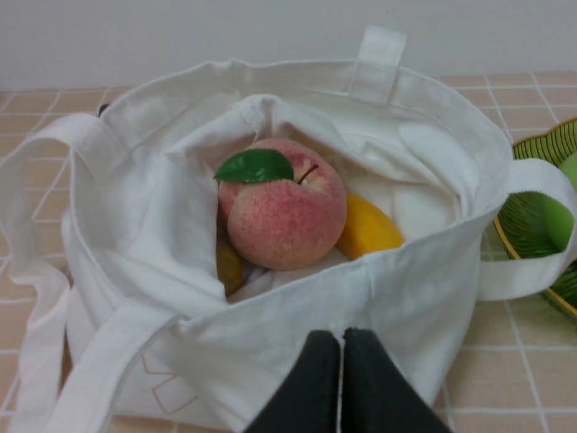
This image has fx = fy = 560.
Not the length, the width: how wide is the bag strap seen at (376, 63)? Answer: approximately 2.4 centimeters
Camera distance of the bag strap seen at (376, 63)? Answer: approximately 31.8 centimeters
